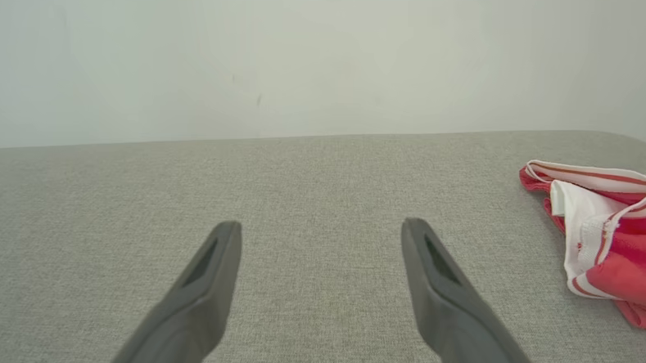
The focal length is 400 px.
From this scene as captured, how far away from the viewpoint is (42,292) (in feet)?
0.831

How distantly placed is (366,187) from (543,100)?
40.3 centimetres

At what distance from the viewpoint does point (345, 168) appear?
37.6cm

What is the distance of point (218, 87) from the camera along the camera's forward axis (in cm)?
62.1

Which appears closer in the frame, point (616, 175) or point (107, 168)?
point (616, 175)

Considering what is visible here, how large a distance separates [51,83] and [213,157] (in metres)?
0.386

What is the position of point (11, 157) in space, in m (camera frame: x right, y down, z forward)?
(-0.356, -0.027, 0.466)

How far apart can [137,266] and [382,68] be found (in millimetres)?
445

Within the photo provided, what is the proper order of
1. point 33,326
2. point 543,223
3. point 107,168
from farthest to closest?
1. point 107,168
2. point 543,223
3. point 33,326

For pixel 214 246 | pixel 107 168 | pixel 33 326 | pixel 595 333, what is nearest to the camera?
pixel 214 246

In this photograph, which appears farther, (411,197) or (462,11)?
(462,11)

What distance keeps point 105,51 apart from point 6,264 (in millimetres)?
424

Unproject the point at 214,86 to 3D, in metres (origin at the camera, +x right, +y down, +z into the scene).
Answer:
(-0.162, -0.142, 0.620)

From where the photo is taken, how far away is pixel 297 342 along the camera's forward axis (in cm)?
20.9

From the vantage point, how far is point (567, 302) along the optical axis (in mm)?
219

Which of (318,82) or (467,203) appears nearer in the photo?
(467,203)

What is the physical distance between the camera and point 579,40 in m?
0.554

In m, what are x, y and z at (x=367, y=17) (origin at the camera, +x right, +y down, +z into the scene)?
(0.061, -0.222, 0.566)

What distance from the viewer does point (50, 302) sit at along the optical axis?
0.802 feet

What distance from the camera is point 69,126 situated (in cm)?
66.3

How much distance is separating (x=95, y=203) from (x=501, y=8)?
538mm

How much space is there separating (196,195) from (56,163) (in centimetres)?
19.9

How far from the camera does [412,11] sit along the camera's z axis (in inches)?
21.97
